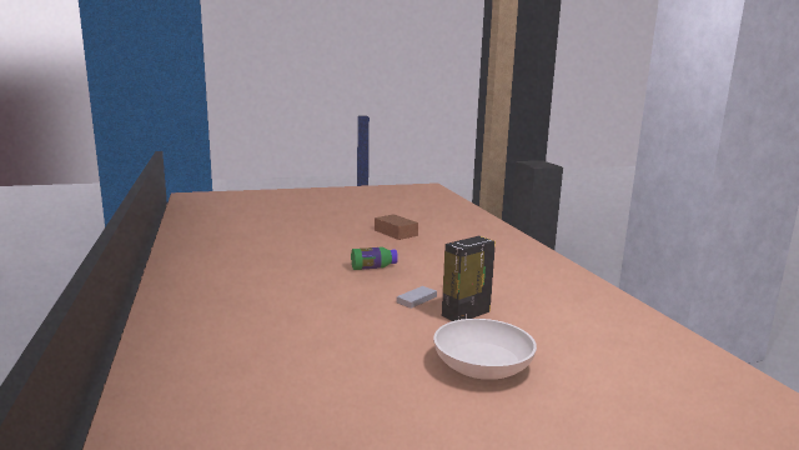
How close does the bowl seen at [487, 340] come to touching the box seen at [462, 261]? 0.060 m.
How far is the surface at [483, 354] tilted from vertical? 90°.
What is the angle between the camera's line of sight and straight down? 74°.
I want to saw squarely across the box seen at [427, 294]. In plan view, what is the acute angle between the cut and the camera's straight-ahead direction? 48°.
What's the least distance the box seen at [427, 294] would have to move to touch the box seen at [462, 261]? 0.058 m.
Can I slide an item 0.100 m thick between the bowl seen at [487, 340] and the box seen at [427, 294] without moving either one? Yep.
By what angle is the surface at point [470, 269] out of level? 90°.
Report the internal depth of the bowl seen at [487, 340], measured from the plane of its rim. 0.030 m.
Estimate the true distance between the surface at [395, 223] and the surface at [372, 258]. 0.257 m.
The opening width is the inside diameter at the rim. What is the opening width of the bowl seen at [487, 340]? 0.139 m.
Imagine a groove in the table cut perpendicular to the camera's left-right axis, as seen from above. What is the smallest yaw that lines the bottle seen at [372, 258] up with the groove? 73°.
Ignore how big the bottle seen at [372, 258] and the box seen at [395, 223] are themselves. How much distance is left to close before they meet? 0.172 m.
